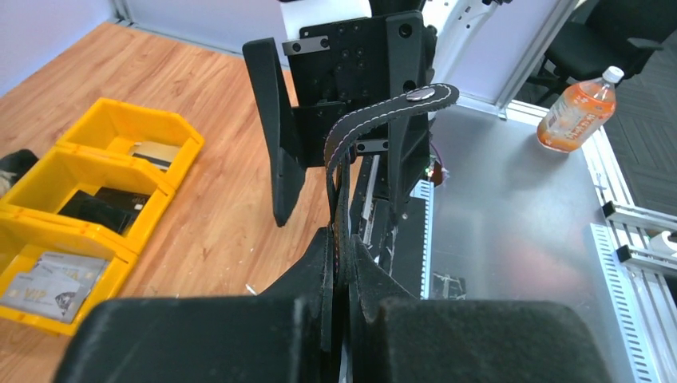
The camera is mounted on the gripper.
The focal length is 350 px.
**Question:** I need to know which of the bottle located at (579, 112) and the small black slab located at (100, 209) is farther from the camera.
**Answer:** the bottle

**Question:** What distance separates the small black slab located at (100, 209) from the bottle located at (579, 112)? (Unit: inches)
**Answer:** 37in

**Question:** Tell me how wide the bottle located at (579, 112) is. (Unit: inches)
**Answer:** 4in

